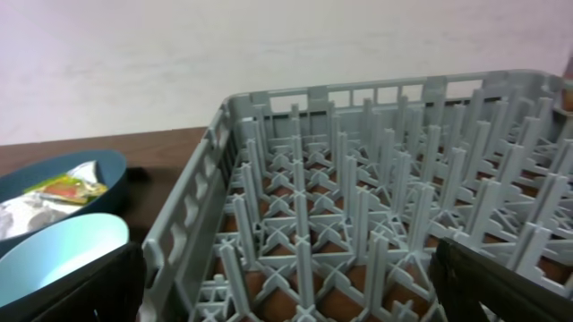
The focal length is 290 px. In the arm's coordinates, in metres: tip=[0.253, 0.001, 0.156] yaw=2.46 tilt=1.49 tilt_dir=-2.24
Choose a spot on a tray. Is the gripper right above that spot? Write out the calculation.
Tray: at (283, 249)
Going straight down, the gripper lands: below the picture
Gap right in the picture ≈ -0.021 m
Gap up in the picture ≈ 0.154 m
Picture right, in the arm's axes = (cos(yaw), sin(yaw)) = (cos(2.46), sin(2.46)) = (-0.777, 0.630)
Picture up, in the arm's axes = (-sin(yaw), cos(yaw)) = (-0.630, -0.777)
Move = gap right × picture right + gap up × picture up = -0.021 × (-0.777, 0.630) + 0.154 × (-0.630, -0.777) = (-0.081, -0.133) m
Goal = tip + move = (0.253, 0.001) + (-0.081, -0.133) = (0.172, -0.132) m
Distance to move = √((-0.081)² + (-0.133)²) = 0.156 m
Lined up (within 0.02 m)? 0.156 ≥ 0.02, so no
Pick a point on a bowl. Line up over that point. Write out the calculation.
Bowl: at (78, 240)
Going straight down, the gripper lands: below the picture
Gap right in the picture ≈ -0.242 m
Gap up in the picture ≈ 0.162 m
Picture right, in the arm's axes = (cos(yaw), sin(yaw)) = (cos(2.46), sin(2.46)) = (-0.777, 0.630)
Picture up, in the arm's axes = (-sin(yaw), cos(yaw)) = (-0.630, -0.777)
Move = gap right × picture right + gap up × picture up = -0.242 × (-0.777, 0.630) + 0.162 × (-0.630, -0.777) = (0.086, -0.278) m
Goal = tip + move = (0.253, 0.001) + (0.086, -0.278) = (0.339, -0.277) m
Distance to move = √(0.086² + (-0.278)²) = 0.291 m
Already lined up (within 0.02 m)? 0.291 ≥ 0.02, so no
